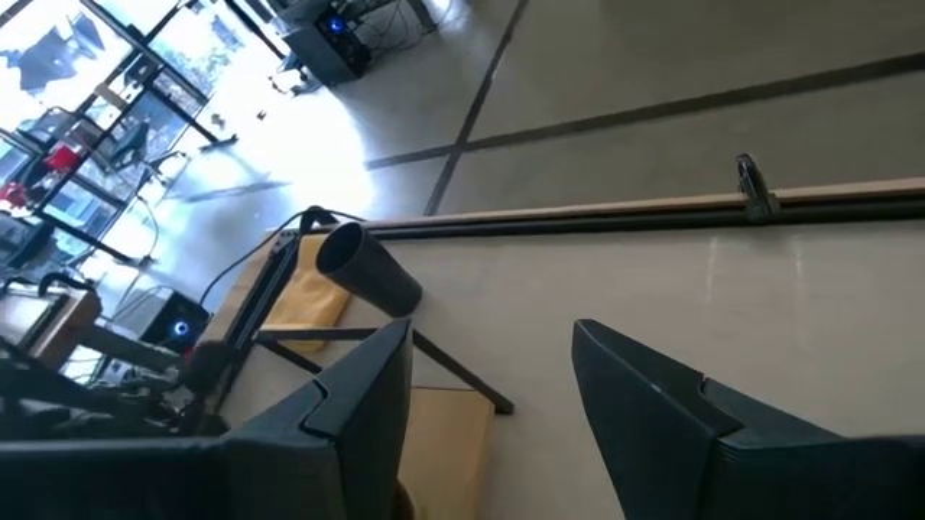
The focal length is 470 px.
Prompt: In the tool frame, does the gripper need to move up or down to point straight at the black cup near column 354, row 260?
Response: down

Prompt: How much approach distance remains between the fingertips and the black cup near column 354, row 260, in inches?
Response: 16.0 inches

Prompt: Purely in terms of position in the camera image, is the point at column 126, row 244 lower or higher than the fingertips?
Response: higher

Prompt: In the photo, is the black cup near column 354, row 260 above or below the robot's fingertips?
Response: above

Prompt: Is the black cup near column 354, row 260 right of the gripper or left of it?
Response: left

